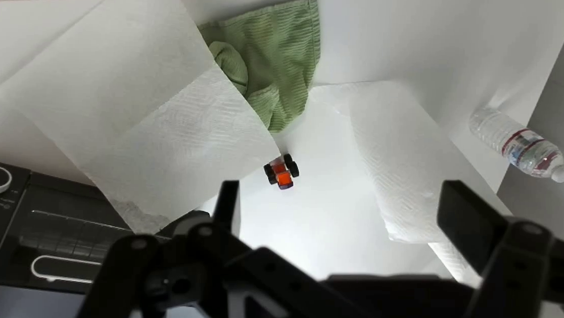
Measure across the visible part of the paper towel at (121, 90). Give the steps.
Real size ≈ 29.8 cm
Opposite edges: (72, 26), (206, 199)
Size in pixels = √((206 − 72)² + (199 − 26)²) = 219 px
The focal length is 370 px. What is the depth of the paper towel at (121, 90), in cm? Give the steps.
Distance from the camera = focal length × real size / size in pixels = 370 × 29.8 / 219 = 50.3 cm
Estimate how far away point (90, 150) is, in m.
0.550
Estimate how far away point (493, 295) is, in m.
0.080
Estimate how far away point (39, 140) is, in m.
0.555
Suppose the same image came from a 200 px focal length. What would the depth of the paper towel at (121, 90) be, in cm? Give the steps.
Distance from the camera = focal length × real size / size in pixels = 200 × 29.8 / 219 = 27.2 cm
